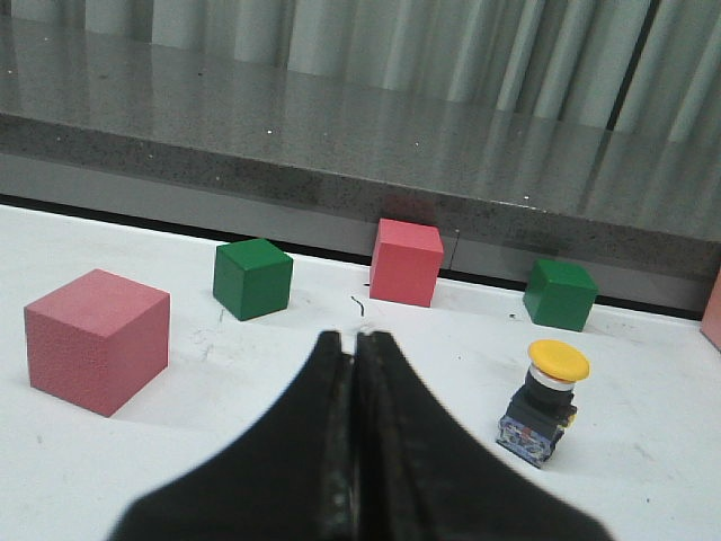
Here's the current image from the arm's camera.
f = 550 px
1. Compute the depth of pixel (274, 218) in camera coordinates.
0.577 m
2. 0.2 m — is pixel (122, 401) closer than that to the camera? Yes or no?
no
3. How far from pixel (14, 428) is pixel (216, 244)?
0.281 m
